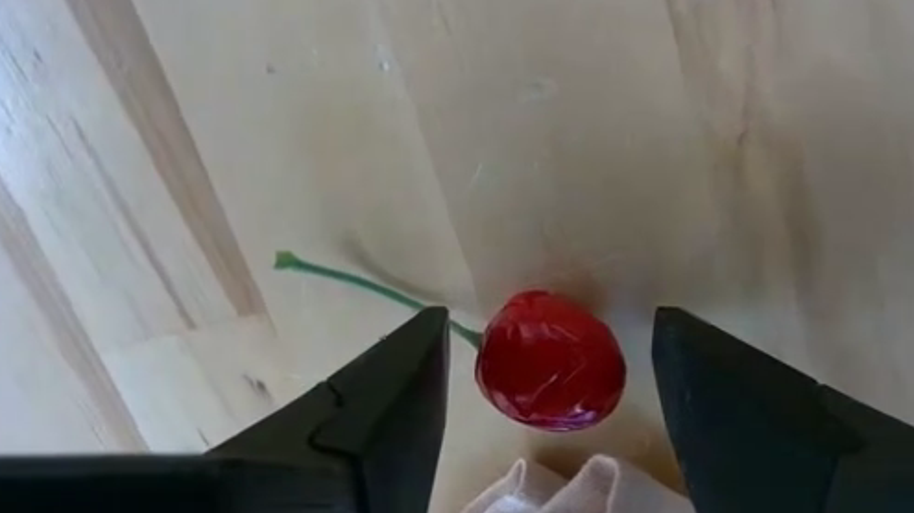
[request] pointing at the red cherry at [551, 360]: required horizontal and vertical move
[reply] left by 3mm, down by 1mm
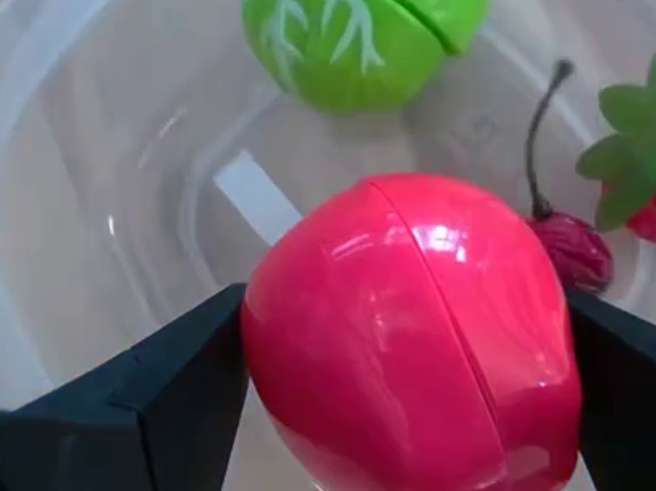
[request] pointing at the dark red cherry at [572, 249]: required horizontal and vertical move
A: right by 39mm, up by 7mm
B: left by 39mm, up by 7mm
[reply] A
